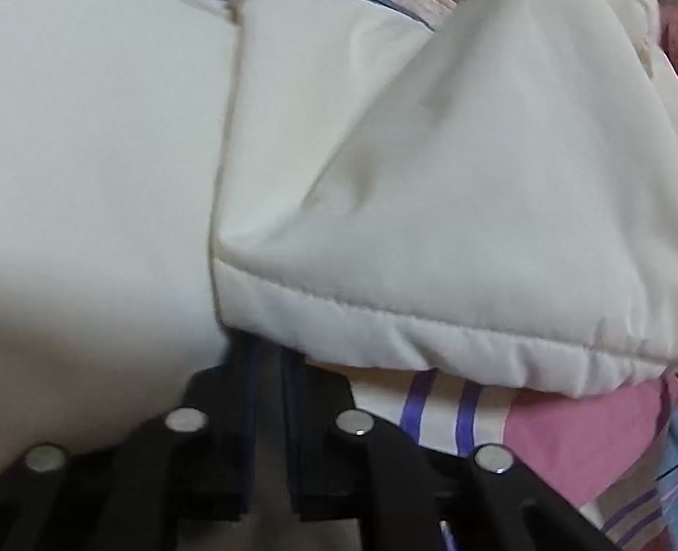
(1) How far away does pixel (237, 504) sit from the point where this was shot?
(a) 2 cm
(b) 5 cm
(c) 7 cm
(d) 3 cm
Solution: c
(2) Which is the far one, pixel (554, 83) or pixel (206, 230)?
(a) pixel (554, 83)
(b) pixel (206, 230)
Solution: a
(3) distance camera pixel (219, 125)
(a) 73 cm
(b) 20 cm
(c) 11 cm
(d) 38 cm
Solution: c
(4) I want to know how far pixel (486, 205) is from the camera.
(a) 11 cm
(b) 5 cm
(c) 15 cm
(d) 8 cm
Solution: a
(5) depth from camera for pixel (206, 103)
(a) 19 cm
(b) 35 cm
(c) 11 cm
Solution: c
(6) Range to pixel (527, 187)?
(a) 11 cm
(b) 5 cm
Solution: a
